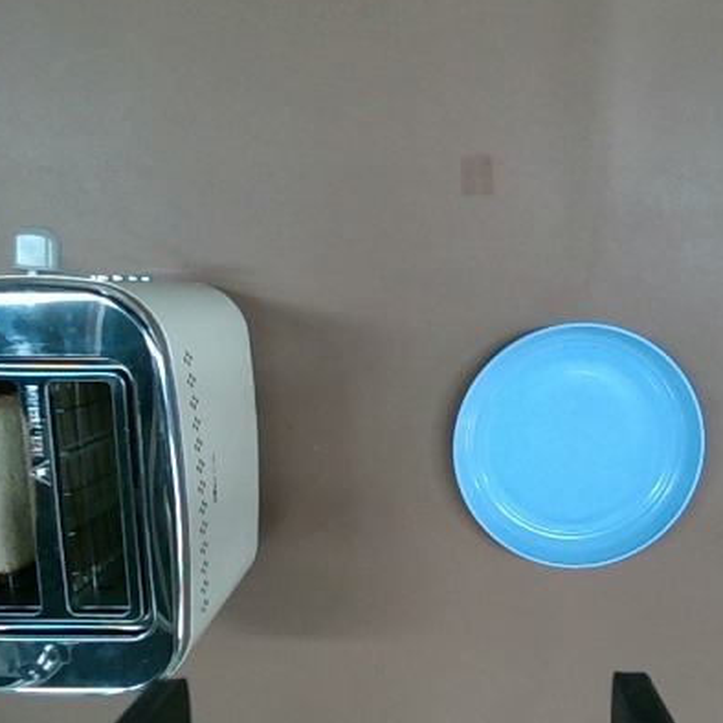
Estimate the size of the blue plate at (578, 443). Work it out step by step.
Real span ≈ 20.2 cm
Opposite edges: (452, 445), (705, 445)
Apparent span = 705 - 452 = 253 px
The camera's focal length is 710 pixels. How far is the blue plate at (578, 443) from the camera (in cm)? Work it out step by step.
Distance from the camera = focal length · real span / apparent span = 710 · 20.2 / 253 = 56.7 cm
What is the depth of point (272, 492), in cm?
58.9
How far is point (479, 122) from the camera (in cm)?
53.6
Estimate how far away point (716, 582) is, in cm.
60.7
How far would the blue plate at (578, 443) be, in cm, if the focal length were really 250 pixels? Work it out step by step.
Distance from the camera = focal length · real span / apparent span = 250 · 20.2 / 253 = 20.0 cm
